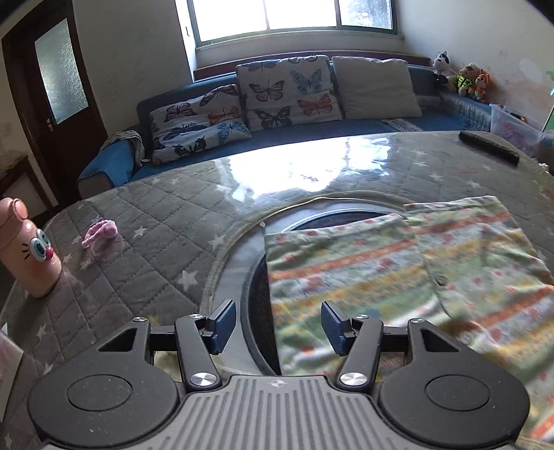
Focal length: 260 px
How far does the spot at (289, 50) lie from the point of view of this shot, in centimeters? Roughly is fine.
About 190 centimeters.
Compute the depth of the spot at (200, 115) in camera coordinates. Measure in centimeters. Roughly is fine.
Estimated at 144 centimeters.
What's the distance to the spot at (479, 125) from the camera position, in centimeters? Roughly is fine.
124 centimeters or so.
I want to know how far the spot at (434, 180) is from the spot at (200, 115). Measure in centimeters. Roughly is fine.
My estimate is 151 centimeters.
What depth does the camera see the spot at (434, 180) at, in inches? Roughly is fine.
Somewhere near 13 inches.
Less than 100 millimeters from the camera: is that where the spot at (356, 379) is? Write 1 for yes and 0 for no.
1
